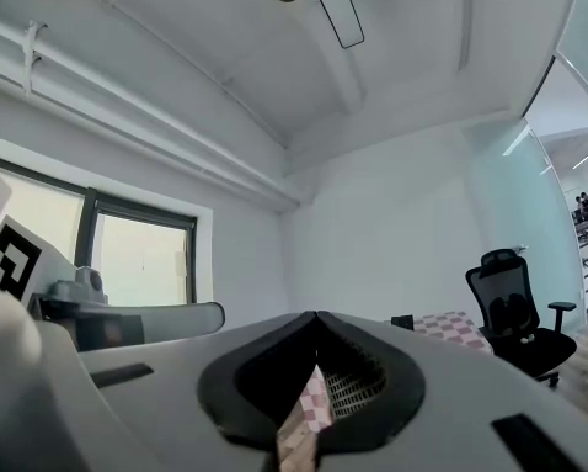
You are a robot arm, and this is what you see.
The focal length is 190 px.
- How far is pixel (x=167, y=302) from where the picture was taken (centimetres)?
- roughly 144.6 centimetres
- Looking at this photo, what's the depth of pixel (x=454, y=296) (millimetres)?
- roughly 1329 millimetres
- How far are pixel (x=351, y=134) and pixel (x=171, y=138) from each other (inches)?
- roughly 81.9 inches
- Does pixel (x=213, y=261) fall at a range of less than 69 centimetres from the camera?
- no
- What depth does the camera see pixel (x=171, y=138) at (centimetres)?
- roughly 106.1 centimetres
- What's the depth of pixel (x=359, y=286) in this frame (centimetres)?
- roughly 184.1 centimetres
